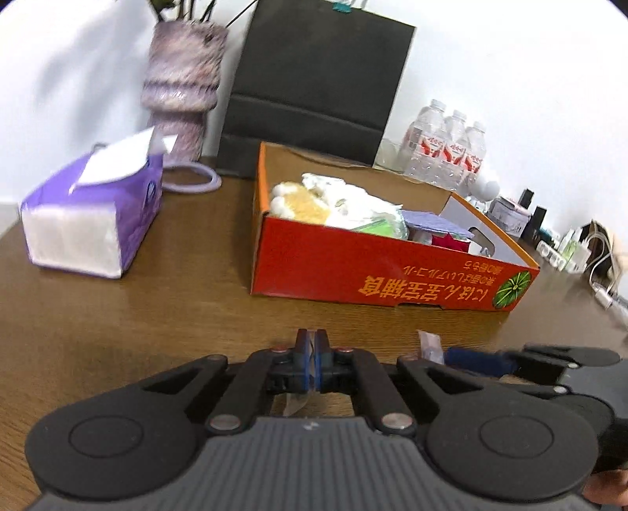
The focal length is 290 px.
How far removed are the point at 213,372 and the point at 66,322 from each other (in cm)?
15.8

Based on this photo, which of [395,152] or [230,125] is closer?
[230,125]

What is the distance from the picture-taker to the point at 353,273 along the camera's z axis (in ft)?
0.751

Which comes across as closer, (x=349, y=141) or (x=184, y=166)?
(x=184, y=166)

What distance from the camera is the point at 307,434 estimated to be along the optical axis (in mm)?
55

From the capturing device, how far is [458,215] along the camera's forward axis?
1.452 ft

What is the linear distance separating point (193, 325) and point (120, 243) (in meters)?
0.084

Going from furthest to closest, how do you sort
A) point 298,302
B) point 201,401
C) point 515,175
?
1. point 515,175
2. point 298,302
3. point 201,401

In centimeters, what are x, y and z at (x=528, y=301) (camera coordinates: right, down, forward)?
(33.6, 5.9, 36.4)

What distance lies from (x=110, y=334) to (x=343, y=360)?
157mm

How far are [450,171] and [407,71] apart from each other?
23.9cm

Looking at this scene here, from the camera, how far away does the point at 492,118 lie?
562mm

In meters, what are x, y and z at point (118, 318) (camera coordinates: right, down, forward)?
(-0.137, 0.038, 0.171)

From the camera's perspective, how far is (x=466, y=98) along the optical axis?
0.529 meters

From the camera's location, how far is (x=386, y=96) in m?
0.410

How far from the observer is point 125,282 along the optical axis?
200 millimetres

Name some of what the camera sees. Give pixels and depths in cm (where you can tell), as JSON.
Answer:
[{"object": "black paper bag", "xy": [317, 87], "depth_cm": 39.6}, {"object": "thin clear wrapper", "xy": [295, 402]}, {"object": "marbled vase", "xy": [184, 87], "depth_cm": 34.9}, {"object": "small blurred pinkish packet", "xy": [429, 346], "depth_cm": 22.7}, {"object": "purple tissue pack", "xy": [94, 220], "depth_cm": 16.6}, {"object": "cable", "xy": [600, 275]}]

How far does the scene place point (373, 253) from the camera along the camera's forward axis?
21.9 cm
